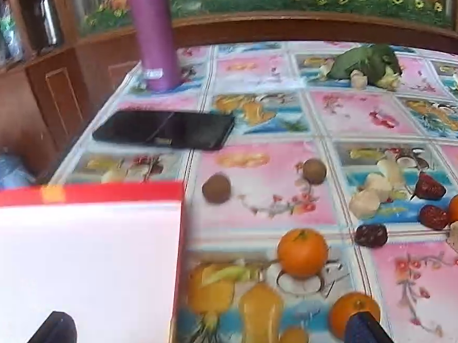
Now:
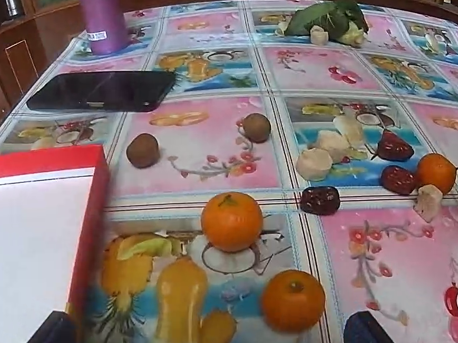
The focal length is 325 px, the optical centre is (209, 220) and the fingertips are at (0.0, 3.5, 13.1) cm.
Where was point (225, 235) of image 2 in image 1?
[299, 265]
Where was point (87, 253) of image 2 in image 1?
[180, 278]
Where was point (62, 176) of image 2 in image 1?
[142, 208]
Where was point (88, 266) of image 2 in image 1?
[180, 290]
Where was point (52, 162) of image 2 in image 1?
[134, 194]
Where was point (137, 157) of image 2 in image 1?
[212, 195]
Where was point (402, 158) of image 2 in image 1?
[436, 197]
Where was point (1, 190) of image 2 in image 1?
[79, 217]
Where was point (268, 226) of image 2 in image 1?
[330, 257]
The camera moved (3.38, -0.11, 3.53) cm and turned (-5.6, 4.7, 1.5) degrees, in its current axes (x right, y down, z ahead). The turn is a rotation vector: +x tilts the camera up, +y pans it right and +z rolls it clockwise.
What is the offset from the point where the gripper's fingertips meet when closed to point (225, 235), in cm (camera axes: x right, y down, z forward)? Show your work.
Same point in image 1: (299, 265)
Lens distortion: too large to triangulate
Estimated depth ≈ 17.8 cm
Right of the camera = (x - centre x) * depth / focal length = (225 - 209) * 17.8 / 325 = 0.9 cm
Down from the camera = (y - centre y) * depth / focal length = (235 - 220) * 17.8 / 325 = 0.8 cm
From the fingertips = (right, down, depth) - fingertips = (0.9, 0.8, 17.8) - (0.0, 3.5, 13.1) = (0.9, -2.7, 4.7) cm
Between the fingers? no
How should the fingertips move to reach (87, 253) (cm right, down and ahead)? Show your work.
Same point in image 1: (180, 278)
Lens distortion: too large to triangulate
Estimated depth ≈ 17.8 cm
Right of the camera ≈ -7.0 cm
Down from the camera ≈ 1.9 cm
From the fingertips = (right, down, depth) - fingertips = (-7.0, 1.9, 17.8) - (0.0, 3.5, 13.1) = (-7.0, -1.6, 4.7) cm
Between the fingers? no
